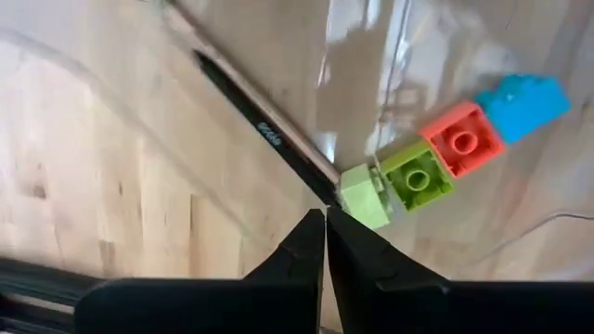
Q: In this picture, how far from the camera is the blue block at pixel (x=529, y=101)? Write numbers in words.
A: Fifteen centimetres.
Q: Work out how long the pale green block at pixel (x=364, y=194) is. Write numbers in words.
A: Four centimetres.
Q: How far off is the pale green block at pixel (x=364, y=194) from whoever took this picture? Write numbers in words.
A: Eighteen centimetres.
Q: From this vantage point, how far off is the orange block at pixel (x=462, y=138)? Write numbers in words.
A: Seventeen centimetres.
